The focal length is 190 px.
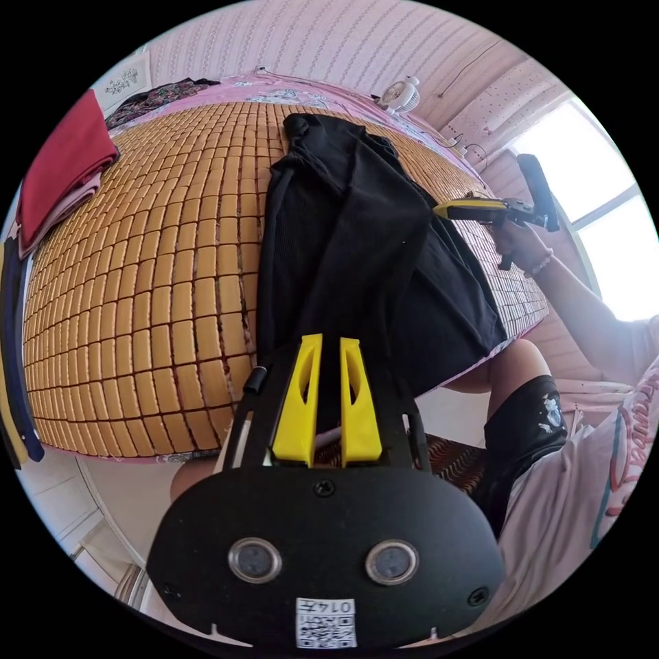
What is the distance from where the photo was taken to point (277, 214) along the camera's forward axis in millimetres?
225

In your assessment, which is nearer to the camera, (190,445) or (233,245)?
(190,445)

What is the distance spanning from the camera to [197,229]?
0.644 ft

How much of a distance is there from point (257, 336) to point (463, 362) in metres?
0.329

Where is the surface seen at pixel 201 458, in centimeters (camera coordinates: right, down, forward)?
(-15.9, 14.9, 17.5)

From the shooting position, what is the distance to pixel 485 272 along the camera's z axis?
42.1 centimetres

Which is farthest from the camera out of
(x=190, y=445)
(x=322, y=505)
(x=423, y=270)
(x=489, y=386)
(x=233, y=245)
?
(x=489, y=386)

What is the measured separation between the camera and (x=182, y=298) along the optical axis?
0.175 metres

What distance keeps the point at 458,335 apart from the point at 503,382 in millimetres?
326

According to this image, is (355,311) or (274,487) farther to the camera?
(355,311)

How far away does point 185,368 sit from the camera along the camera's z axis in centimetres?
16.3

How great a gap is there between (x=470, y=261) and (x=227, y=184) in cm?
53.0

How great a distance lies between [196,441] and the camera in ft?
0.517

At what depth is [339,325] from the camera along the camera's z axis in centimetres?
22.8

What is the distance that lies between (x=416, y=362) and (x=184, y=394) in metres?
0.293

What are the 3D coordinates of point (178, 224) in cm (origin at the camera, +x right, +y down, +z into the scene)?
(-20.9, -15.1, 18.6)

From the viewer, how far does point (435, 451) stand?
1.537ft

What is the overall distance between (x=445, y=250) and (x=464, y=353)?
220 mm

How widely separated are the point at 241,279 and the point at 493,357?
701 mm

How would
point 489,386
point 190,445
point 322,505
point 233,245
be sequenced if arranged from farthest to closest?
1. point 489,386
2. point 233,245
3. point 190,445
4. point 322,505

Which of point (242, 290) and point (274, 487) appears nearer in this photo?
point (274, 487)

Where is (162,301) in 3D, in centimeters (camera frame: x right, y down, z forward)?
(-19.2, -3.9, 16.6)

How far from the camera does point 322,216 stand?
0.254 m
